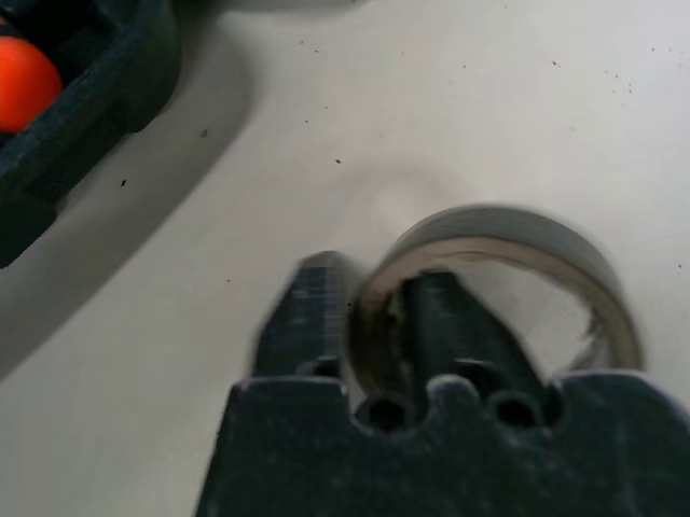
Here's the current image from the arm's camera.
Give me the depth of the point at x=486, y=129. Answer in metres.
0.113 metres
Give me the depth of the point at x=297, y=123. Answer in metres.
0.115 metres
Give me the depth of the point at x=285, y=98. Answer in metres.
0.117 metres
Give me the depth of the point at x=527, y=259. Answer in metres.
0.079 metres
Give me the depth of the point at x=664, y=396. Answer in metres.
0.058 metres
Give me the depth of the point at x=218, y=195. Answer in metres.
0.110 metres
